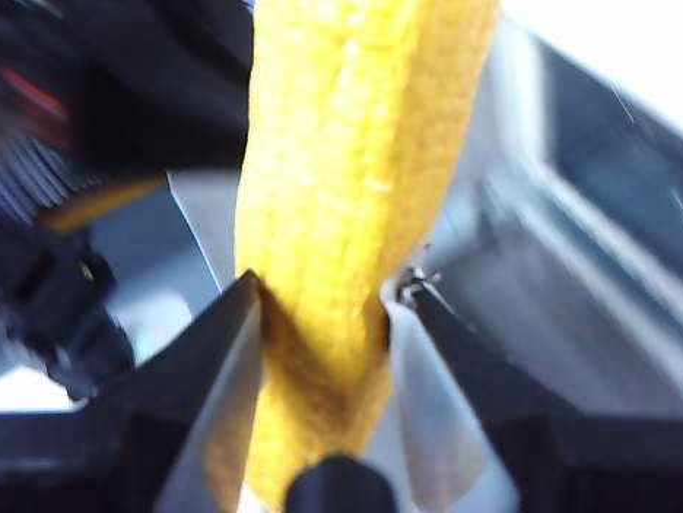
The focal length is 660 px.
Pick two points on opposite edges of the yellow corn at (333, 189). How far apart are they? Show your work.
Physical size ≈ 3.7 cm
Opposite edges: (242, 164), (436, 218)
Size in the image = √((436 − 242)² + (218 − 164)²) = 201 px
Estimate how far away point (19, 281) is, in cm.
42.4
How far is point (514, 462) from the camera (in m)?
0.07
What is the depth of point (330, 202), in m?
0.11
